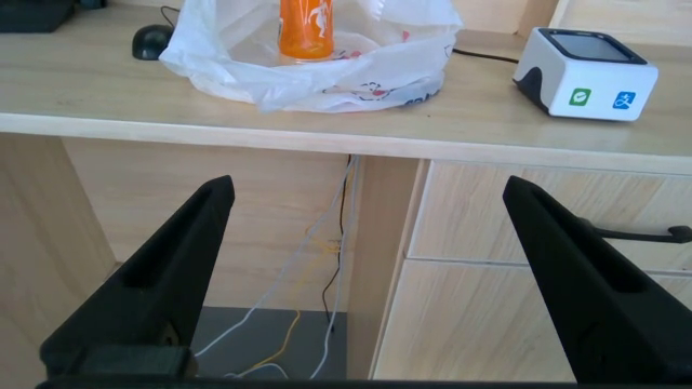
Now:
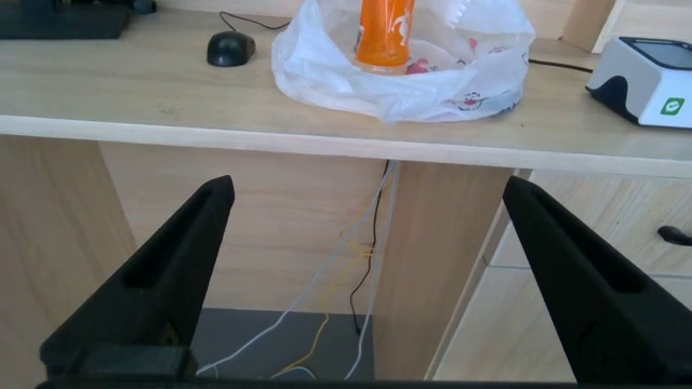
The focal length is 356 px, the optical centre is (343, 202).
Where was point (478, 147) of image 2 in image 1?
[371, 137]
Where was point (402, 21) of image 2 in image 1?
[318, 12]
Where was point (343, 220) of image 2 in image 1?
[309, 217]
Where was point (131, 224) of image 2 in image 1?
[100, 220]
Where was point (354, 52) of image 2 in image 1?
[277, 45]
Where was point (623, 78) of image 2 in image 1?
[539, 69]
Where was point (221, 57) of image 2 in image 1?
[144, 51]
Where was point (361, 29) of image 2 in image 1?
[281, 21]
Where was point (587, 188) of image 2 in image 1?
[491, 179]
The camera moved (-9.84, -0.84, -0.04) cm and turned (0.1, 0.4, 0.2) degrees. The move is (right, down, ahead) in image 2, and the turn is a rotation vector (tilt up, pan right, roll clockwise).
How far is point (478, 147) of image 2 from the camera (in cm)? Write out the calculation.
In image 1: (371, 137)
Lens distortion: small
Without the rotation = (371, 137) rotated by (-0.1, -0.4, -0.2) degrees = (368, 138)
Disparity in x = 368 − 478 = -110 px
Pixels from centre = 368 − 343 = 25 px
Depth = (focal length × move right − pixels from centre × move ahead) ÷ disparity = (356 × (-9.84) − 25 × (-0.04)) ÷ (-110) = (-3503.04 − (-1)) ÷ (-110) = -3502.04 ÷ (-110) = 31.8 cm
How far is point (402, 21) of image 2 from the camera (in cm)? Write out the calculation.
In image 1: (318, 12)
Lens distortion: small
Without the rotation = (318, 12) rotated by (-0.1, -0.4, -0.2) degrees = (315, 13)
Disparity in x = 315 − 402 = -87 px
Pixels from centre = 315 − 343 = -28 px
Depth = (focal length × move right − pixels from centre × move ahead) ÷ disparity = (356 × (-9.84) − (-28) × (-0.04)) ÷ (-87) = (-3503.04 − 1.12) ÷ (-87) = -3504.16 ÷ (-87) = 40.3 cm
